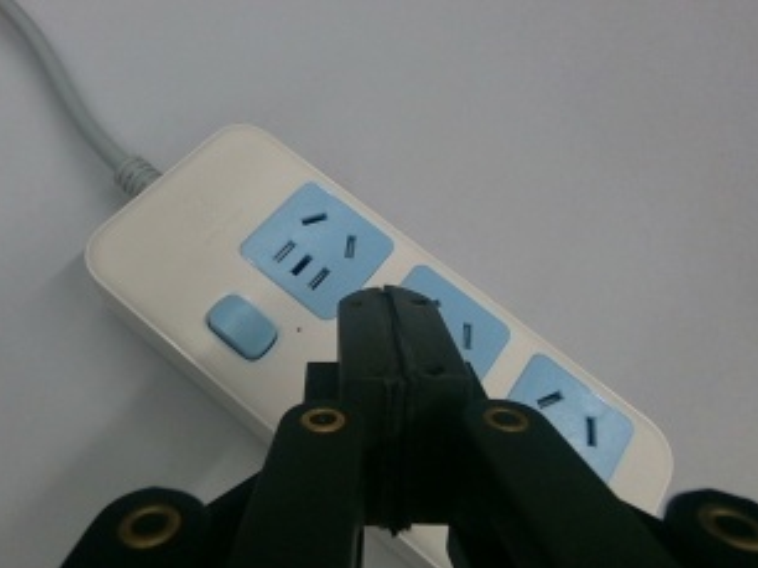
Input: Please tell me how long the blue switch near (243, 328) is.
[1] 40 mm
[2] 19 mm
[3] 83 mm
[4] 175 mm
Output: 2
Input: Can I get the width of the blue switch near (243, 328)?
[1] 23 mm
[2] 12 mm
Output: 2
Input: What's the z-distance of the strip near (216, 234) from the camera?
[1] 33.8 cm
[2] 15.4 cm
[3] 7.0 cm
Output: 2
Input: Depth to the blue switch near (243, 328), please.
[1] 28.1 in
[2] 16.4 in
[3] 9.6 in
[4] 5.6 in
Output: 4
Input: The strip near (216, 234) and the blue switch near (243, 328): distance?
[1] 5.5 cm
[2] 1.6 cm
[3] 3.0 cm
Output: 3
